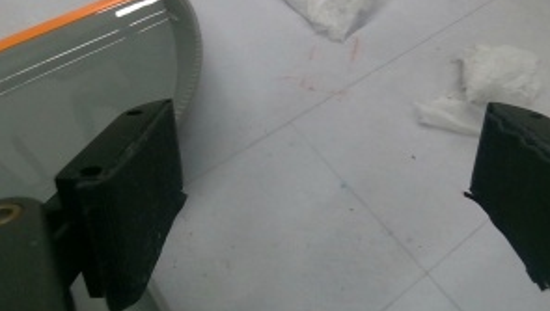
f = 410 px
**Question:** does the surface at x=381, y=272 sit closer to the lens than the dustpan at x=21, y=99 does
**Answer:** yep

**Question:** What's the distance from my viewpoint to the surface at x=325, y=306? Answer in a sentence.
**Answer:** It's 15 cm away.

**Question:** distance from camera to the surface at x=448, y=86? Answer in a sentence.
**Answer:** The surface at x=448, y=86 sits about 20 cm away.

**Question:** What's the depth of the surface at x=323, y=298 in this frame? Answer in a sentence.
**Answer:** The depth is 15 cm.

